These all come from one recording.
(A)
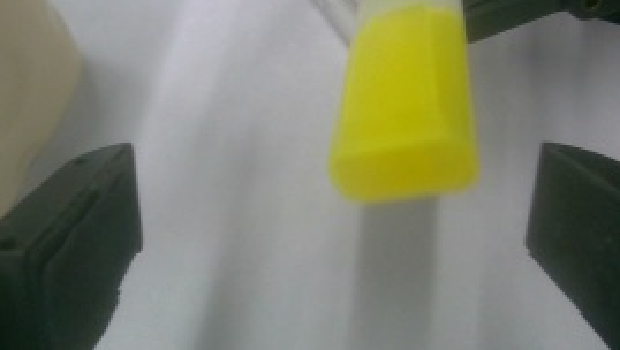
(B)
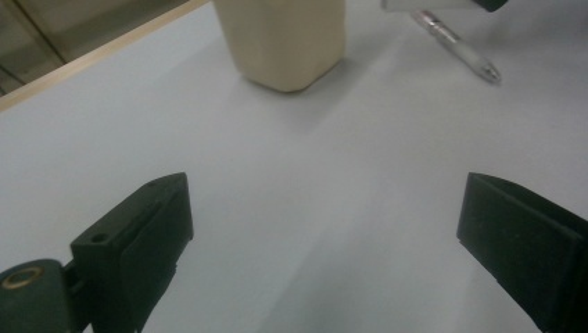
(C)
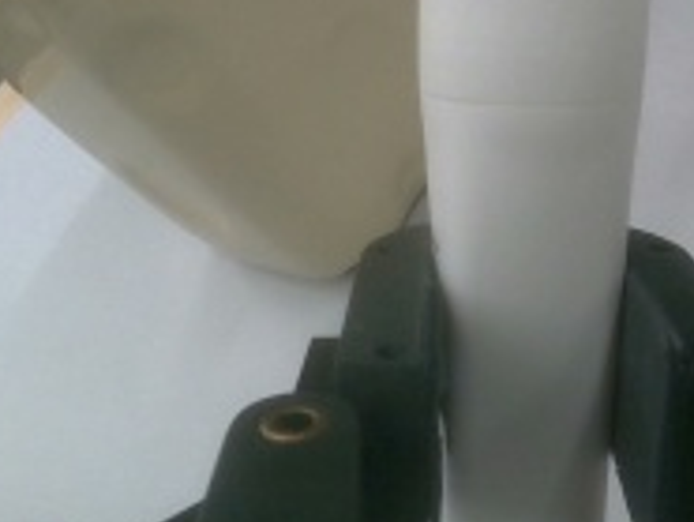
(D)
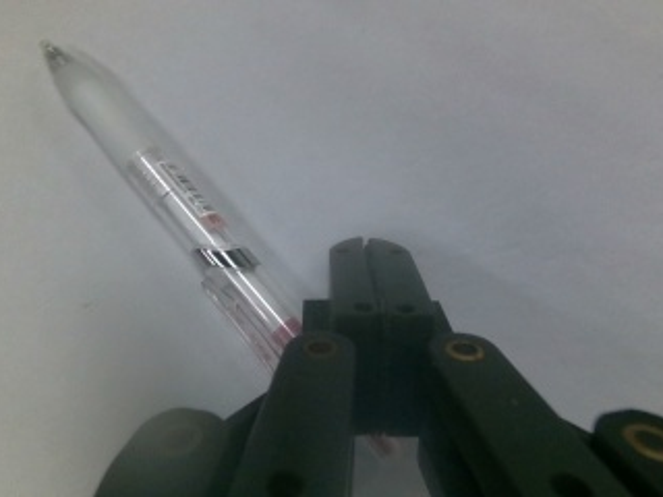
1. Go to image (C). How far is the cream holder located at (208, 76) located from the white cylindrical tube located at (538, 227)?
The distance from the cream holder located at (208, 76) to the white cylindrical tube located at (538, 227) is 9.6 centimetres.
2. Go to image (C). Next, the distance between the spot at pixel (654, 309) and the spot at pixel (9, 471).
The distance separating the spot at pixel (654, 309) and the spot at pixel (9, 471) is roughly 21.7 centimetres.
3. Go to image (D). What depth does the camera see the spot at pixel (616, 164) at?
The photo places the spot at pixel (616, 164) at a depth of 12.2 centimetres.
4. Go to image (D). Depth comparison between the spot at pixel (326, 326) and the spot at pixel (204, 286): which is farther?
Comparing how far the spot at pixel (326, 326) and the spot at pixel (204, 286) are from the camera, the farther is the spot at pixel (204, 286).
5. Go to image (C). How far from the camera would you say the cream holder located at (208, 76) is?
The cream holder located at (208, 76) has a depth from the camera of 16.2 centimetres.
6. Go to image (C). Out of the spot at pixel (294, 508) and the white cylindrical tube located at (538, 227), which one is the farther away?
Given the spot at pixel (294, 508) and the white cylindrical tube located at (538, 227), the farther one from the lens is the white cylindrical tube located at (538, 227).
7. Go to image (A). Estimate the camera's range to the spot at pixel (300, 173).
The range from the camera to the spot at pixel (300, 173) is 17.0 centimetres.
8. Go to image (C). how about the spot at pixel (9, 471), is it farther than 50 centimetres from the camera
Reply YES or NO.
NO
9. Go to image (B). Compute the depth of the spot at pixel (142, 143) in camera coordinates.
The camera sees the spot at pixel (142, 143) at a depth of 23.1 centimetres.
